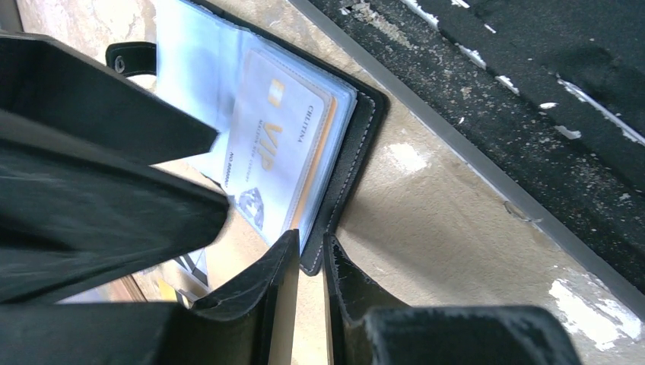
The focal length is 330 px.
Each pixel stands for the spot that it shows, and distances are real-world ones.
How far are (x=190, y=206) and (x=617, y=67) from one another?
111mm

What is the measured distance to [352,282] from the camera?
8.7 centimetres

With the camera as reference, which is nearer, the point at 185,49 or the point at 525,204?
the point at 525,204

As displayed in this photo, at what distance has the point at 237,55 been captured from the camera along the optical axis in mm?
160

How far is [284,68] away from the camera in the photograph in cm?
13.9

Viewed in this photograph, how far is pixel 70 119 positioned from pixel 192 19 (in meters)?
0.079

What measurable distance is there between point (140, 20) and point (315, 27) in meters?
0.165

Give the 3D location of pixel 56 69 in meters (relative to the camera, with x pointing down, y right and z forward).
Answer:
(-0.050, -0.116, 0.139)

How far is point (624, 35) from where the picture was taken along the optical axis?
0.250 feet

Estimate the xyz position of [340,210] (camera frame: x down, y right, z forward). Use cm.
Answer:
(1.1, 0.6, 15.0)

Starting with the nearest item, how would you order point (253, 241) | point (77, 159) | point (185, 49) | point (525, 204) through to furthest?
point (77, 159)
point (525, 204)
point (185, 49)
point (253, 241)

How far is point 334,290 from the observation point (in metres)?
0.083

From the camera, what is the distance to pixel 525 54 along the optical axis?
0.089 meters

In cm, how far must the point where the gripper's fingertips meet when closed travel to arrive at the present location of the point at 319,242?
1.5

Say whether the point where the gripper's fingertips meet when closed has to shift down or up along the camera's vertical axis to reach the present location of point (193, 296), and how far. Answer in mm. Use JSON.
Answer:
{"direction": "down", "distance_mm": 82}

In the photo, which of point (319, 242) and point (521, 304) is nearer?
point (521, 304)

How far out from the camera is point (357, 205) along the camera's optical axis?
14.9 cm

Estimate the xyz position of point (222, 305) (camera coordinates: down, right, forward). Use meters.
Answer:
(0.026, -0.022, 0.069)

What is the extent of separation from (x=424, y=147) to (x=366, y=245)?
5.5cm

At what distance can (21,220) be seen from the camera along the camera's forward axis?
0.071m

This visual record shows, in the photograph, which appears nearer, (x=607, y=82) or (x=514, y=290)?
(x=607, y=82)

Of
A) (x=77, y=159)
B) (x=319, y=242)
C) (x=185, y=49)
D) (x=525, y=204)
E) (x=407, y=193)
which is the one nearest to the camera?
(x=77, y=159)

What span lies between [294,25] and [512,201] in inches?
4.43

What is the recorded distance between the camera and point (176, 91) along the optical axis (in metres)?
0.203

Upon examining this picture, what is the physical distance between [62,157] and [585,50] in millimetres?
124

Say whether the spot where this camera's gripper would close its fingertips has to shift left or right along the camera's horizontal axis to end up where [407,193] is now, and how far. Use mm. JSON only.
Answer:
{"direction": "right", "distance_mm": 40}

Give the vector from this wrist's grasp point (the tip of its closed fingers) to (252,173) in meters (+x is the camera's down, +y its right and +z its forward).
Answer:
(-0.030, -0.032, 0.024)
